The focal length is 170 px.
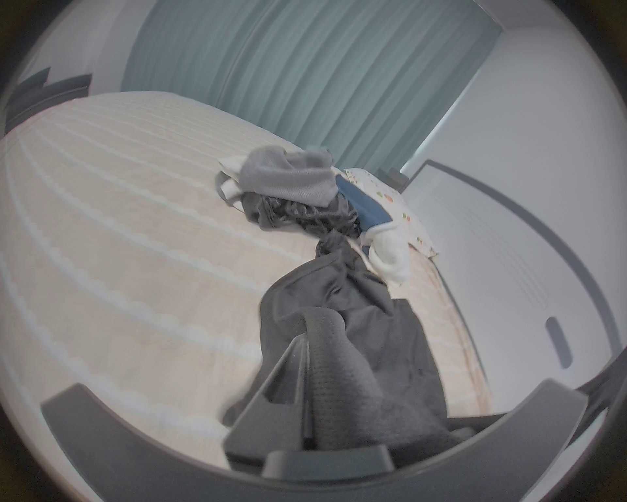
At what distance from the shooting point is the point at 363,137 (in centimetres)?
123.6

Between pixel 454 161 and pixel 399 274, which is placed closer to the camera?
pixel 399 274

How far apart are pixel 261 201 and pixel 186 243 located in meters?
0.13

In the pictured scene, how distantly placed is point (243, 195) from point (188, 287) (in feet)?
0.58

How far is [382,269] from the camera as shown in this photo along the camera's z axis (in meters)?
0.37

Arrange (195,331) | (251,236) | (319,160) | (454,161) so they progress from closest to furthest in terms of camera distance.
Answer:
(195,331) < (251,236) < (319,160) < (454,161)

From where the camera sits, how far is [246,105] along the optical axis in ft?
3.60

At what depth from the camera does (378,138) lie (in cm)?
123.0

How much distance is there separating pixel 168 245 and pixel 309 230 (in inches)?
9.55

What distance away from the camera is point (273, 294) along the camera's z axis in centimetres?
18.8

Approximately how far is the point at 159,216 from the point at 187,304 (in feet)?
0.45

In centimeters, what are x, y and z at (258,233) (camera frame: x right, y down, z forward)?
(-8.7, -2.7, 26.7)

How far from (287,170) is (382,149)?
4.802 feet

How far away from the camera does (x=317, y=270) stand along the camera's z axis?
9.03 inches

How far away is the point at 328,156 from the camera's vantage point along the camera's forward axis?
300mm

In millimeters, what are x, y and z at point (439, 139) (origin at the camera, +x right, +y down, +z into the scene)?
(968, -850, 962)

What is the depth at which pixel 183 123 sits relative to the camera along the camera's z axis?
42.3 centimetres

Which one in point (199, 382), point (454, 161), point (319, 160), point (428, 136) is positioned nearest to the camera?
point (199, 382)

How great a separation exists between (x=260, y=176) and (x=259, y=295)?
0.17 metres

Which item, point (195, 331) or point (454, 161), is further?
point (454, 161)

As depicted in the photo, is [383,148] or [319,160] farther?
[383,148]

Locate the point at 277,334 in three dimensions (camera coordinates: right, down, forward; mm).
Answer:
(-33, 79, 149)

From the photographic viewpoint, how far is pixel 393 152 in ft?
4.26
